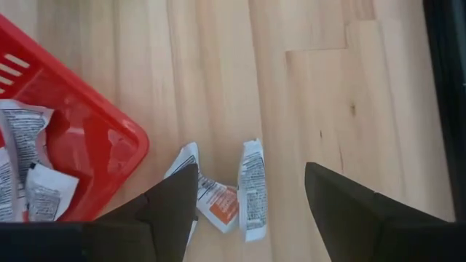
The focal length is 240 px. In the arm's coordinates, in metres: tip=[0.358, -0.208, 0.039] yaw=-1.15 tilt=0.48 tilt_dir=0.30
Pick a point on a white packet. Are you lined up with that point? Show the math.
White packet: pixel (251, 177)
Going straight down, the gripper lands at: (244, 169)
Offset right in the image ≈ 0.005 m
Offset up in the image ≈ -0.007 m
Image right, in the arm's axes = (cos(yaw), sin(yaw)) = (cos(-1.15), sin(-1.15)) = (0.408, -0.913)
Image up, in the arm's axes = (-sin(yaw), cos(yaw)) = (0.913, 0.408)
Move = offset right × image right + offset up × image up = 0.005 × (0.408, -0.913) + (-0.007) × (0.913, 0.408) = (-0.004, -0.007) m
New position = tip + move = (0.358, -0.208) + (-0.004, -0.007) = (0.354, -0.215) m
Length of the move = √((-0.004)² + (-0.007)²) = 0.008 m
Lined up (within 0.02 m)? 0.008 < 0.02, so yes
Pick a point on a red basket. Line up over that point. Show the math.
Red basket: pixel (97, 141)
Going straight down, the gripper lands at: (244, 169)
Offset right in the image ≈ -0.093 m
Offset up in the image ≈ 0.017 m
Image right, in the arm's axes = (cos(yaw), sin(yaw)) = (cos(-1.15), sin(-1.15)) = (0.408, -0.913)
Image up, in the arm's axes = (-sin(yaw), cos(yaw)) = (0.913, 0.408)
Move = offset right × image right + offset up × image up = -0.093 × (0.408, -0.913) + 0.017 × (0.913, 0.408) = (-0.022, 0.092) m
New position = tip + move = (0.358, -0.208) + (-0.022, 0.092) = (0.336, -0.116) m
Length of the move = √((-0.022)² + 0.092²) = 0.095 m
Already lined up (within 0.02 m)? 0.095 ≥ 0.02, so no
